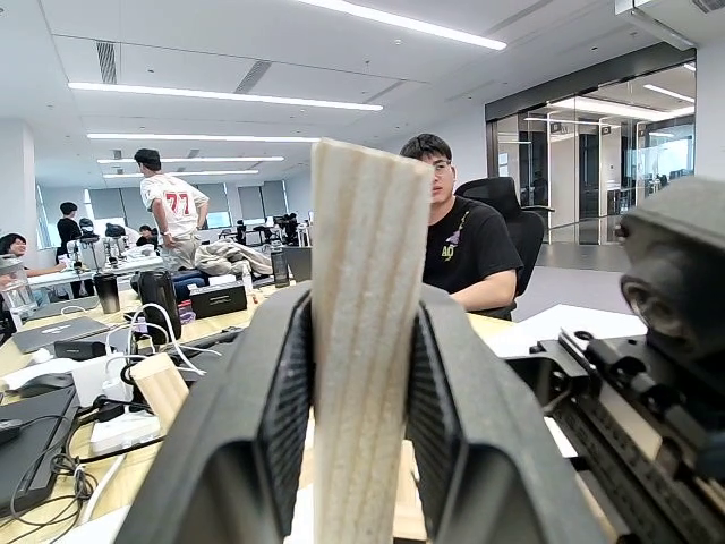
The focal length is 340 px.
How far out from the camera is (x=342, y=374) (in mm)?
78

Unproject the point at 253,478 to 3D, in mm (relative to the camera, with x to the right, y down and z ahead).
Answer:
(-16, 29, 51)

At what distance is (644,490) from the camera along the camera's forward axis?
10.7 cm

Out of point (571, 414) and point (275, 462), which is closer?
point (275, 462)

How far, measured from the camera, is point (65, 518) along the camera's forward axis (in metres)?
0.396

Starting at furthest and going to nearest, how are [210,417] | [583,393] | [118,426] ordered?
[118,426]
[583,393]
[210,417]

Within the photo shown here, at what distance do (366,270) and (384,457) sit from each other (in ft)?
0.158

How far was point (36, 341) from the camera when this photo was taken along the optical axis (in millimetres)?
1060

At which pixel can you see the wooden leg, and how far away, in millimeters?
(368, 285), 72 millimeters

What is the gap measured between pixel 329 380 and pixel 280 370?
0.85 inches

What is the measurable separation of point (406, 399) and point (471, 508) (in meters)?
0.031

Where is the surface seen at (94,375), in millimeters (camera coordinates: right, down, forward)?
(-482, 171, 619)

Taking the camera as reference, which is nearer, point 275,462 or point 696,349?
point 275,462

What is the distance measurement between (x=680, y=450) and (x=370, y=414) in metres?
0.090

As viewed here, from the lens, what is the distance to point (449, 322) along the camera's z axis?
71mm

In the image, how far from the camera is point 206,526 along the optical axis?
0.149 feet

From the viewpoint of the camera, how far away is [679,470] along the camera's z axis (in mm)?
95

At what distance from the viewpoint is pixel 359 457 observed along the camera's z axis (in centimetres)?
8.6
